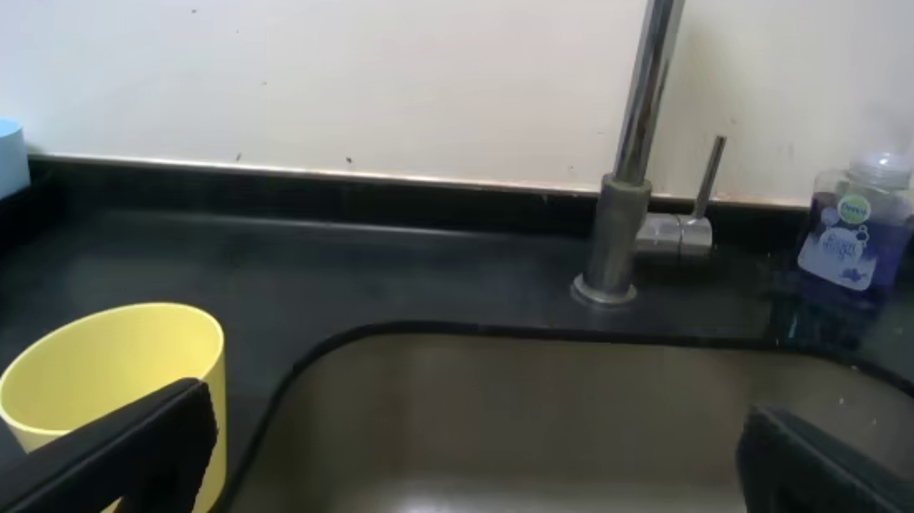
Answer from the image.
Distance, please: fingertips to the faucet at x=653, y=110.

12.3 in

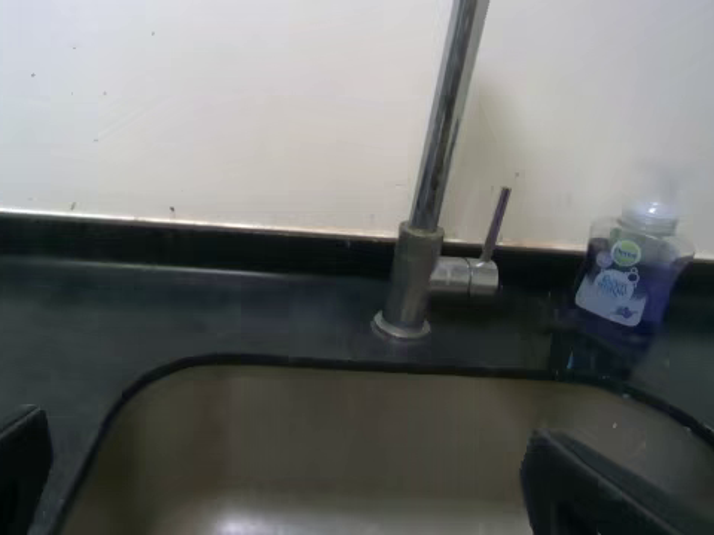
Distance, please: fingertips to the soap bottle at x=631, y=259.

17.6 in

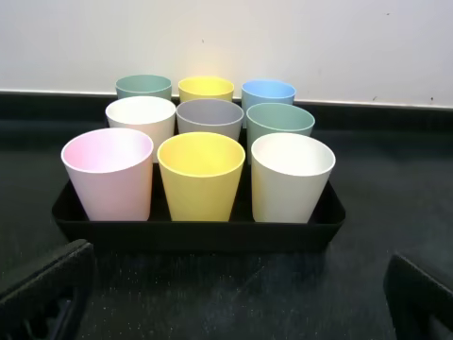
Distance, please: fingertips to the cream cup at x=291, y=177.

6.4 in

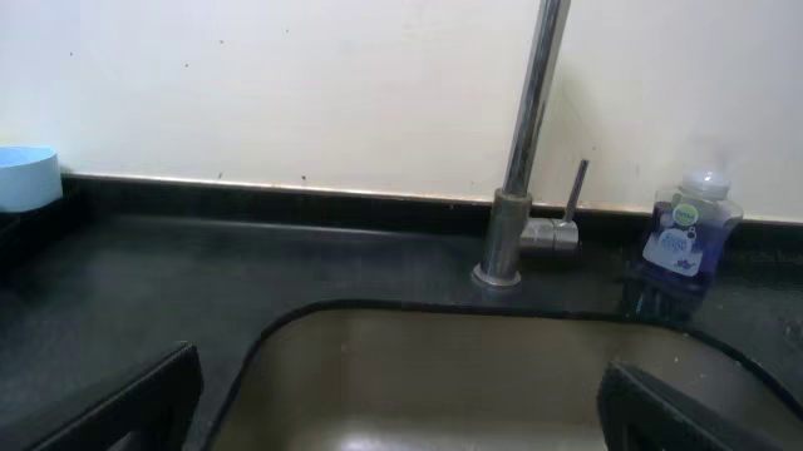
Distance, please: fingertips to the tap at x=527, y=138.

12.3 in

